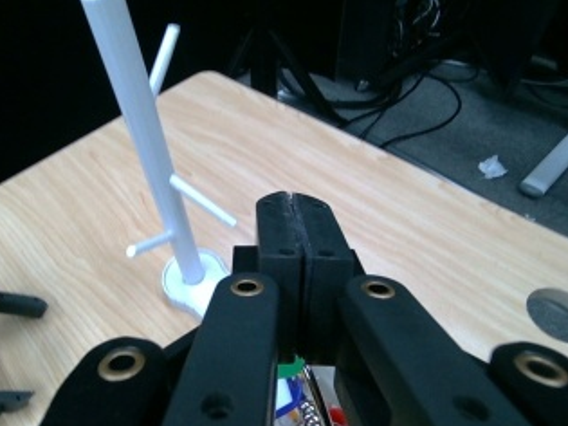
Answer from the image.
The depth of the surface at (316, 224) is 0.10 meters.
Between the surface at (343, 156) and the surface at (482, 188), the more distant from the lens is the surface at (482, 188).
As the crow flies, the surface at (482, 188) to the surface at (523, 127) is 0.38 meters.
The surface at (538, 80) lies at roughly 1.67 meters from the camera.
